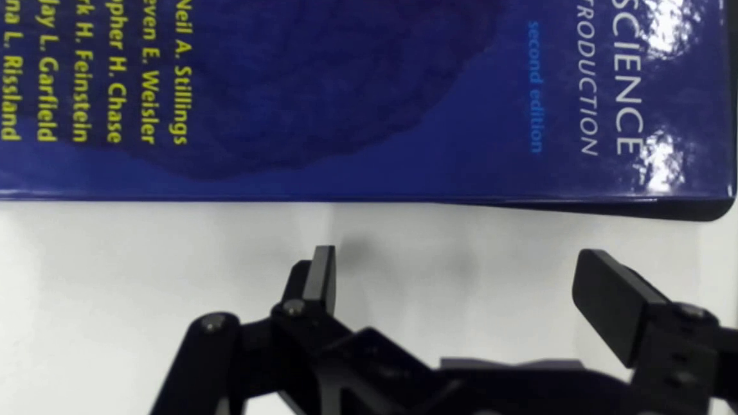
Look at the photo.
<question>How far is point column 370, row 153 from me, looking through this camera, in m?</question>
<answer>Approximately 0.133 meters.</answer>
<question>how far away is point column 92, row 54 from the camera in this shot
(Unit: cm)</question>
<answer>Looks like 12.0 centimeters.</answer>
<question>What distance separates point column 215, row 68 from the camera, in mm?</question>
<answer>Estimated at 125 millimeters.</answer>
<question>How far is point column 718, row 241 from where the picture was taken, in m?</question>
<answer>It's about 0.206 meters away.</answer>
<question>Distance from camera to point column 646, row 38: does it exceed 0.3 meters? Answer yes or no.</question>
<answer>no</answer>
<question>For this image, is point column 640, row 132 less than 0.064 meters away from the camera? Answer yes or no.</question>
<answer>no</answer>
